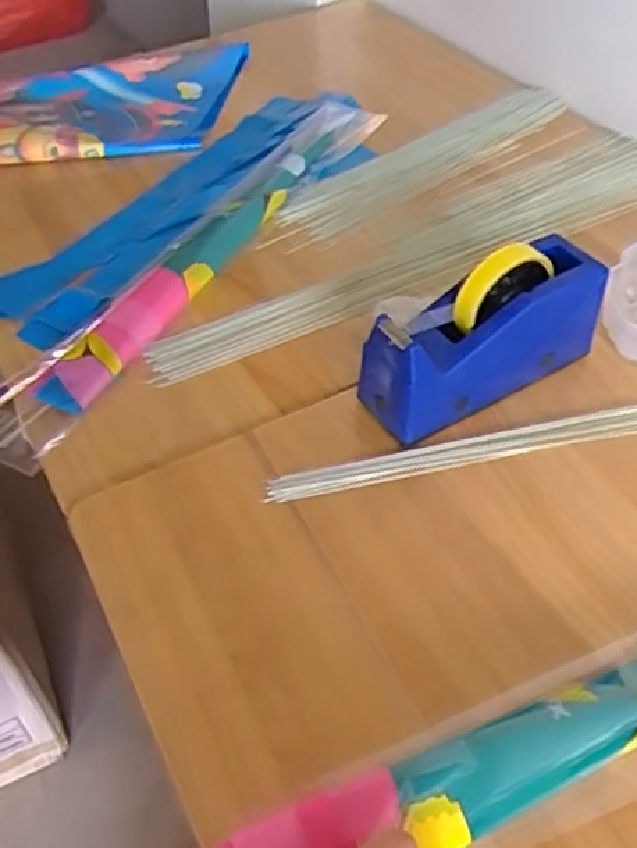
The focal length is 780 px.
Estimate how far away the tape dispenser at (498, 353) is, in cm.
62.8
